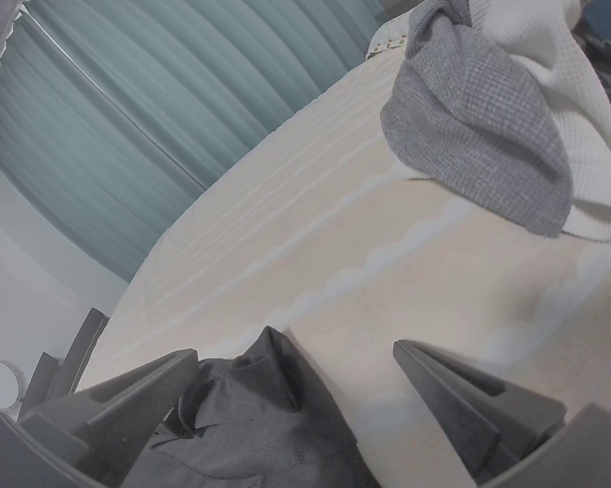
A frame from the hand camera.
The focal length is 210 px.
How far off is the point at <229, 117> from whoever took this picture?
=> Roughly 112.4 centimetres from the viewpoint.
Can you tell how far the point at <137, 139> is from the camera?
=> Around 109.1 centimetres.
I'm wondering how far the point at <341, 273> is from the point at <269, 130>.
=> Somewhere around 130.2 centimetres.
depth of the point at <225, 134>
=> That's 118.6 centimetres.
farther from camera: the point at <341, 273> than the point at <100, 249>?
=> no
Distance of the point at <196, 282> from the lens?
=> Depth: 29.5 centimetres.
